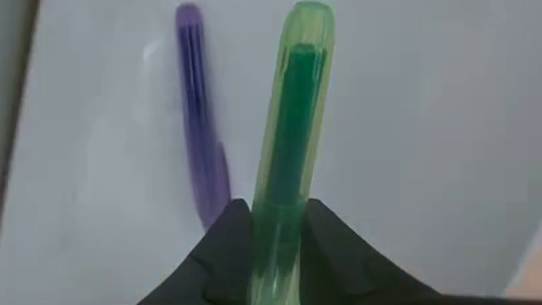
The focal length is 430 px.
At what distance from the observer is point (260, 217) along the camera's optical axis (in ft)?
0.322

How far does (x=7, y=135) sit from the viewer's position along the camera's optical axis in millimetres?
174

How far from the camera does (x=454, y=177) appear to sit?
0.195 m

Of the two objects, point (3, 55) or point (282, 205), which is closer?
point (282, 205)

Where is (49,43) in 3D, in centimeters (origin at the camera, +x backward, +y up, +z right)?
(-16.6, 4.4, -9.0)

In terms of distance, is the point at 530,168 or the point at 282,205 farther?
the point at 530,168

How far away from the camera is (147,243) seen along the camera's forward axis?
0.191 metres

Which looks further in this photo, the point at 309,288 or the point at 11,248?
the point at 11,248

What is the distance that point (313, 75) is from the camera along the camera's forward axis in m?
0.091

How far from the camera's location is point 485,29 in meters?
0.179

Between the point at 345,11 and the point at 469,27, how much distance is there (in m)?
0.050

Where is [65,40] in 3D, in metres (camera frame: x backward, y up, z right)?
(-0.166, 0.045, -0.083)

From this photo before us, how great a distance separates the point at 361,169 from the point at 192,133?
0.073 m

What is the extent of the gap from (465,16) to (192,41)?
10.8cm

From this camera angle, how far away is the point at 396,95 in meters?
0.181

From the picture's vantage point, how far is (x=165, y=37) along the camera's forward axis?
0.168 m

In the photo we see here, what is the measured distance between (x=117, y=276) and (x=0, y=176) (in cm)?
6.9

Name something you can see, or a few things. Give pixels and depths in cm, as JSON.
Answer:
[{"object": "purple marker", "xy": [200, 115], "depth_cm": 17.4}, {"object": "green marker", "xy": [282, 171], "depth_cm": 9.4}]
